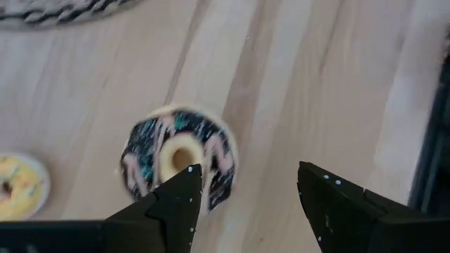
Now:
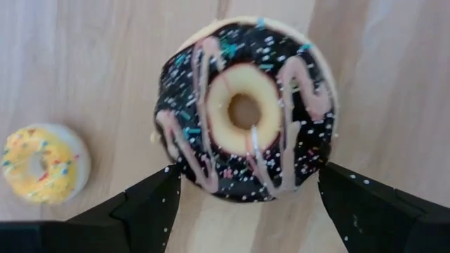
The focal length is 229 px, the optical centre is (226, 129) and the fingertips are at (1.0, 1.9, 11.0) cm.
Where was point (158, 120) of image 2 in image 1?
[124, 161]
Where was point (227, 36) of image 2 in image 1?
[179, 117]
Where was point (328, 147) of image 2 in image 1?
[229, 189]
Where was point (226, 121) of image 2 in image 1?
[170, 166]
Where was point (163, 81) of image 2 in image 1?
[132, 137]
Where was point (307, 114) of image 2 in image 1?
[219, 168]
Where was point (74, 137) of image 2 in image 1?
[41, 166]
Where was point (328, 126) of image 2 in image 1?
[230, 177]
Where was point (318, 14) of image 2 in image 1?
[229, 102]
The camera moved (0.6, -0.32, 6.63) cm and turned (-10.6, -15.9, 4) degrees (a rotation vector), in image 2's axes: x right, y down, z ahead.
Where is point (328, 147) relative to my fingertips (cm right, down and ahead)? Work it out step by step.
Same point in image 1: (229, 189)
Lens distortion: small
Without the rotation = (229, 189) rotated by (10.6, 15.9, -4) degrees = (296, 144)
Shift in x = 296 − 328 = -32 px
Pixels from centre = 296 − 226 = 70 px
Depth = (focal length × move right − pixels from centre × move ahead) / shift = (229 × 0.6 − 70 × 6.63) / (-32) = (137.4 − 464.1) / (-32) = -326.7 / (-32) = 10.2 cm
Right of the camera = (x − centre x) × depth / focal length = (328 − 226) × 10.2 / 229 = 4.5 cm
Down from the camera = (y − centre y) × depth / focal length = (147 − 129) × 10.2 / 229 = 0.8 cm
From the fingertips = (right, down, depth) − fingertips = (4.5, 0.8, 10.2) − (1.0, 1.9, 11.0) = (3.5, -1.1, -0.8) cm
Between the fingers? maybe
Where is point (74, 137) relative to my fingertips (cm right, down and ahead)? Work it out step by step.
Same point in image 1: (41, 166)
Lens distortion: small
Without the rotation = (41, 166) rotated by (10.6, 15.9, -4) degrees = (132, 129)
Shift in x = 132 − 74 = 58 px
Pixels from centre = 132 − 226 = -94 px
Depth = (focal length × move right − pixels from centre × move ahead) / shift = (229 × 0.6 − (-94) × 6.63) / 58 = (137.4 − (-623.22)) / 58 = 760.62 / 58 = 13.1 cm
Right of the camera = (x − centre x) × depth / focal length = (74 − 226) × 13.1 / 229 = -8.7 cm
Down from the camera = (y − centre y) × depth / focal length = (137 − 129) × 13.1 / 229 = 0.5 cm
From the fingertips = (right, down, depth) − fingertips = (-8.7, 0.5, 13.1) − (1.0, 1.9, 11.0) = (-9.7, -1.4, 2.1) cm
Between the fingers? no
